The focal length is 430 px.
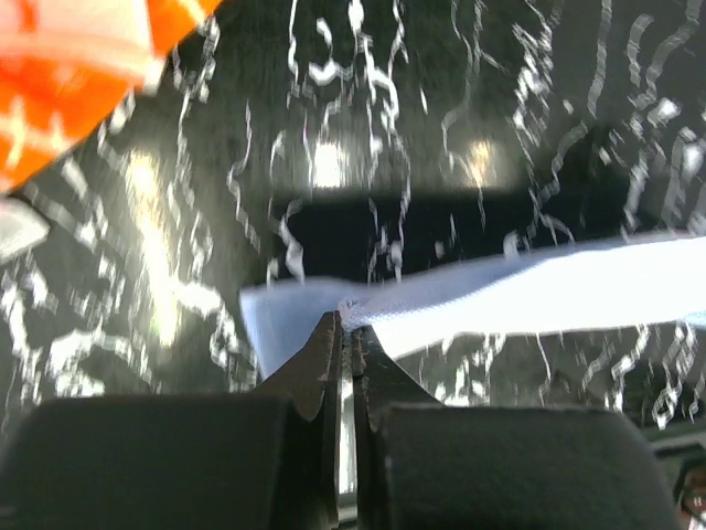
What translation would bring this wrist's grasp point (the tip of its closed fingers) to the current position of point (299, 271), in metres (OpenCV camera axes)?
(-0.033, -0.018, 0.125)

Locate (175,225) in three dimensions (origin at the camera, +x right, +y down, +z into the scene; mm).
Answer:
(-103, -25, 247)

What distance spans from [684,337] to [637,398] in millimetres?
69

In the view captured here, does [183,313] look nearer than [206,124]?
No

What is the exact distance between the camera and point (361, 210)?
271mm

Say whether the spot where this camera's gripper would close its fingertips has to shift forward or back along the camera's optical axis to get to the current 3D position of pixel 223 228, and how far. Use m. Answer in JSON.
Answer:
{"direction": "forward", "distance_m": 0.104}

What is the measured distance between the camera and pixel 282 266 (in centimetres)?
27.0

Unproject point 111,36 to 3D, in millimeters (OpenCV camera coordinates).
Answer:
(-113, -108, 199)

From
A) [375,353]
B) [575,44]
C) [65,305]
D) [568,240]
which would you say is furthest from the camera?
[568,240]

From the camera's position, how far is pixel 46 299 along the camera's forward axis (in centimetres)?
24.2

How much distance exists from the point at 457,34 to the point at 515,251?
14.8cm

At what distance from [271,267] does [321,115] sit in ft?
0.314

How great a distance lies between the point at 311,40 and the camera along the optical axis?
0.764 ft

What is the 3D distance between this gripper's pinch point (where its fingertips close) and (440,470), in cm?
11.0

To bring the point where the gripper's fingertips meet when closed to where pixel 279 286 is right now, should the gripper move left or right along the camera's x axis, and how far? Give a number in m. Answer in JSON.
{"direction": "left", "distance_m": 0.046}

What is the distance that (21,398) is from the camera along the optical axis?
256 millimetres

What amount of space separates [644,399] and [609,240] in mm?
175

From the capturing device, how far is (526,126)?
27.9cm

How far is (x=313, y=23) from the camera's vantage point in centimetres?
23.0

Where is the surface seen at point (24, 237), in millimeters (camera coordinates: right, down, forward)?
(-176, -17, 227)

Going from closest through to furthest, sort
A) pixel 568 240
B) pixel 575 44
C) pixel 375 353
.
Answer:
1. pixel 375 353
2. pixel 575 44
3. pixel 568 240

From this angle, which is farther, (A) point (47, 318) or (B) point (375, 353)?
(A) point (47, 318)

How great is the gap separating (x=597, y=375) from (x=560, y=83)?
24.6 centimetres

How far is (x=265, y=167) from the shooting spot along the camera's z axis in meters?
0.248

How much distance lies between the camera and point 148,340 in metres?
0.264
